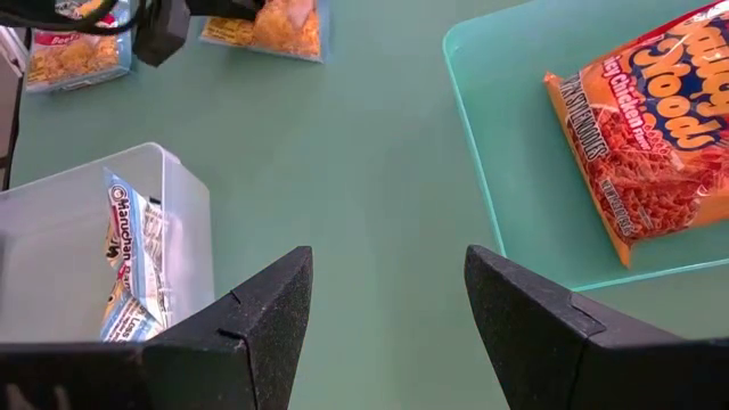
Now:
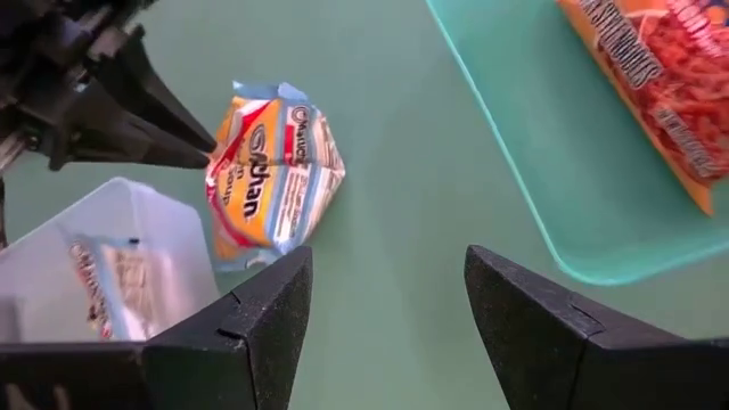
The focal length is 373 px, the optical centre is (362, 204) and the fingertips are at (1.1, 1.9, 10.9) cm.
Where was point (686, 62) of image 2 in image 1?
[625, 148]
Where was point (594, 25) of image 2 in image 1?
[567, 106]
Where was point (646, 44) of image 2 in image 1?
[600, 130]
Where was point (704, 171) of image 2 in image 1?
[626, 231]
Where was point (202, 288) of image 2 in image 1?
[202, 256]
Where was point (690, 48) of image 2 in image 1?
[629, 139]
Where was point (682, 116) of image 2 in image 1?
[617, 188]
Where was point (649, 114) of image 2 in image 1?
[596, 182]
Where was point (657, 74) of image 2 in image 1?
[605, 153]
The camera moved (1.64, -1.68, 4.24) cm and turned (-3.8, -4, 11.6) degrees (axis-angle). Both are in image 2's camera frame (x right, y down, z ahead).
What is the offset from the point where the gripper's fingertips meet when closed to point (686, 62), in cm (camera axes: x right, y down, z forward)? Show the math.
Same point in image 1: (625, 148)
Lens distortion: small
Corrected for the turn = (625, 148) rotated by (3.8, 4, -11.6) degrees = (650, 60)
Disparity in x = 650 − 686 = -36 px
Pixels from centre = 650 − 362 = 288 px
Depth = (focal length × move right − pixels from centre × move ahead) / disparity = (373 × 1.64 − 288 × 4.24) / (-36) = (611.72 − 1221.12) / (-36) = -609.4 / (-36) = 16.9 cm
Right of the camera ≈ 14.9 cm
Down from the camera ≈ -6.6 cm
Offset = (right, down, depth) − fingertips = (14.9, -6.6, 16.9) − (1.1, 1.9, 10.9) = (13.8, -8.5, 6.0) cm
Between the fingers? no
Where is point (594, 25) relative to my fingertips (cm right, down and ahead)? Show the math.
Same point in image 1: (567, 106)
Lens distortion: small
Corrected for the turn = (567, 106) rotated by (3.8, 4, -11.6) degrees = (579, 30)
Disparity in x = 579 − 594 = -15 px
Pixels from centre = 579 − 362 = 217 px
Depth = (focal length × move right − pixels from centre × move ahead) / disparity = (373 × 1.64 − 217 × 4.24) / (-15) = (611.72 − 920.08) / (-15) = -308.36 / (-15) = 20.6 cm
Right of the camera ≈ 13.0 cm
Down from the camera ≈ -10.0 cm
Offset = (right, down, depth) − fingertips = (13.0, -10.0, 20.6) − (1.1, 1.9, 10.9) = (11.9, -11.9, 9.7) cm
Between the fingers? no
